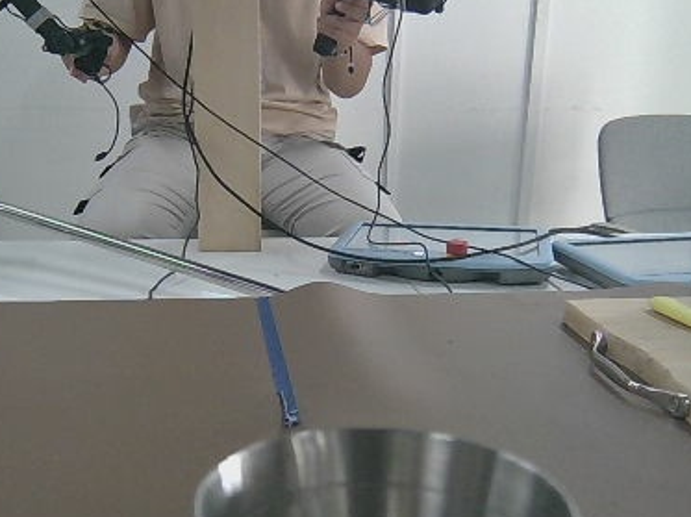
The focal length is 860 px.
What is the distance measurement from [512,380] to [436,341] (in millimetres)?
80

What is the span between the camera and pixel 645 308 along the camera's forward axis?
61.1 cm

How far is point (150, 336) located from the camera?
0.579m

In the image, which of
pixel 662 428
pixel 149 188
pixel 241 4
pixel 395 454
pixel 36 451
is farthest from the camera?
pixel 149 188

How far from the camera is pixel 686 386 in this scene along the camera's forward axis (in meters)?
0.473

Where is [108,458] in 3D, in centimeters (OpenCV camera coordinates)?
(-11.5, 9.7, 40.6)

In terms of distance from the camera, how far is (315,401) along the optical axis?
48.1cm

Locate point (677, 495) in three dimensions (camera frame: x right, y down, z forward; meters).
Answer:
(0.149, 0.107, 0.388)

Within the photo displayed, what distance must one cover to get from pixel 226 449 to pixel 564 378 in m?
0.218

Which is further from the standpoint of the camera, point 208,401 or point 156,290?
point 156,290

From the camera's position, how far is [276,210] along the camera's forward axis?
1.643m

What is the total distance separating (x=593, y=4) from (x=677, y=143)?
0.582 meters

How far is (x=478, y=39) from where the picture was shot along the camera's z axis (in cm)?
264.6

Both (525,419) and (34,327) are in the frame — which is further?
(34,327)

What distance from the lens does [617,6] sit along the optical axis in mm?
2702

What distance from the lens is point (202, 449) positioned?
41.8cm

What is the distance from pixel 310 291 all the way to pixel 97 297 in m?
0.440

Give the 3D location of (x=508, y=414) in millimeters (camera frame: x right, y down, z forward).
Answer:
(89, 85, 472)

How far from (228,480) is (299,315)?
0.422 meters

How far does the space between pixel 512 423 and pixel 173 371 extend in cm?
20.4

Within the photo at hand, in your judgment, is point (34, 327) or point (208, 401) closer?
point (208, 401)

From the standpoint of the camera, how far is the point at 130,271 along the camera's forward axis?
115.3cm

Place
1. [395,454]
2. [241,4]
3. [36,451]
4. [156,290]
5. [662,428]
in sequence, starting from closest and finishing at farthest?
[395,454] → [36,451] → [662,428] → [156,290] → [241,4]
